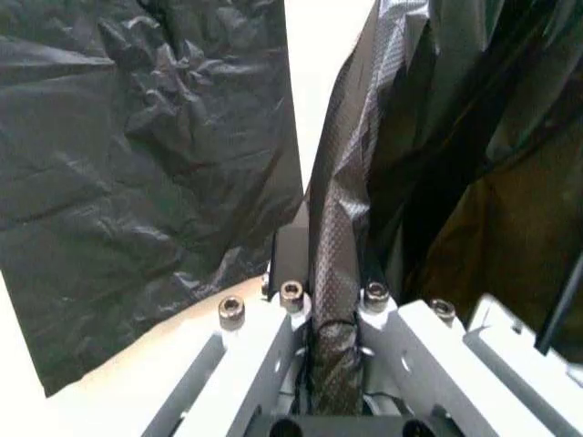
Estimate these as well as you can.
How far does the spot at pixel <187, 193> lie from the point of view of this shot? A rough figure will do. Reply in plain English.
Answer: Along the camera's viewing axis, the spot at pixel <187, 193> is 14 inches out.
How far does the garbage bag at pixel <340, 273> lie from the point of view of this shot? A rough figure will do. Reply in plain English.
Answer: Along the camera's viewing axis, the garbage bag at pixel <340, 273> is 4 inches out.
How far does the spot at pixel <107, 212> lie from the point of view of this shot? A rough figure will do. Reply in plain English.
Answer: Along the camera's viewing axis, the spot at pixel <107, 212> is 12 inches out.
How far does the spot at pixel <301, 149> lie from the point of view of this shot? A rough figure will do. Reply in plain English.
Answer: Along the camera's viewing axis, the spot at pixel <301, 149> is 18 inches out.
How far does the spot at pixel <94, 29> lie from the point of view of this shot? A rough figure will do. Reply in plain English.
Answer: Along the camera's viewing axis, the spot at pixel <94, 29> is 11 inches out.
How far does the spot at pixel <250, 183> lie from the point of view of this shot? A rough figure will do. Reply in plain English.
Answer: Along the camera's viewing axis, the spot at pixel <250, 183> is 15 inches out.
